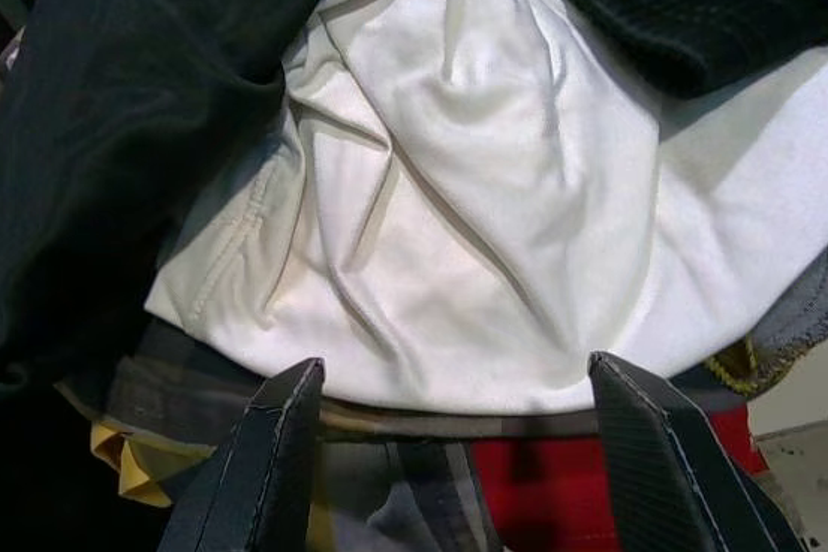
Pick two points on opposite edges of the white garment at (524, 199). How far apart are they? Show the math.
Real size ≈ 14.0 cm
Edges: (277, 129), (796, 276)
Size in pixels = √((796 - 277)² + (276 - 129)²) = 539 px
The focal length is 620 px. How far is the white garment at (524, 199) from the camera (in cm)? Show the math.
Distance from the camera = focal length × real size / size in pixels = 620 × 14.0 / 539 = 16.1 cm
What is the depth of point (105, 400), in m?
0.191
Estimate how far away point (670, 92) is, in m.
0.160
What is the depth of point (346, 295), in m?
0.162
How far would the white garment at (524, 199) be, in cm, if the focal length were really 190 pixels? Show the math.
Distance from the camera = focal length × real size / size in pixels = 190 × 14.0 / 539 = 4.9 cm
